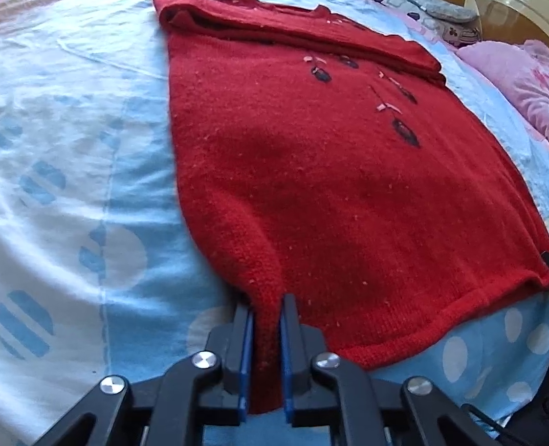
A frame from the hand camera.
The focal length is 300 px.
> Tell me the distance between the point at (273, 409) and the point at (406, 211).
[a] 2 inches
[b] 8 inches
[c] 5 inches
[d] 3 inches
c
> So which is further, the point at (447, 368) or the point at (61, 345)?
[a] the point at (61, 345)
[b] the point at (447, 368)
b
> Is it the case that the point at (472, 136) is closer to the camera than the point at (406, 211)?
[a] No
[b] Yes
a
> What's the range from the camera to the point at (114, 138)?
[a] 10 inches
[b] 5 inches
[c] 19 inches
b
> Which one is closer to the lens, the point at (478, 16) or the point at (273, 409), in this image?
[a] the point at (273, 409)
[b] the point at (478, 16)
a
